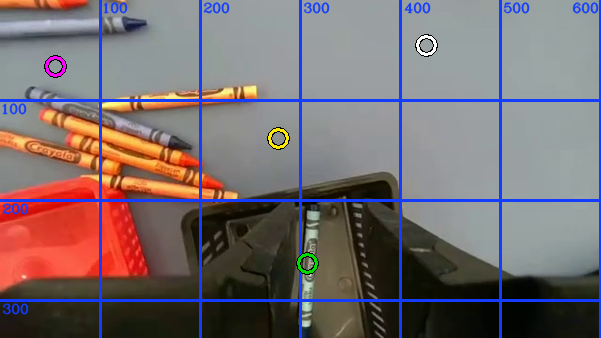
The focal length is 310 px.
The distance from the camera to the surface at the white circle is 213 mm.
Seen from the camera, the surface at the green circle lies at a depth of 200 mm.
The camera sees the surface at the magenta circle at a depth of 174 mm.
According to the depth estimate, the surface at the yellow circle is 200 mm from the camera.
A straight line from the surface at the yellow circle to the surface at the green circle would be 84 mm long.
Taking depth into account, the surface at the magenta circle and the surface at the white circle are 234 mm apart.
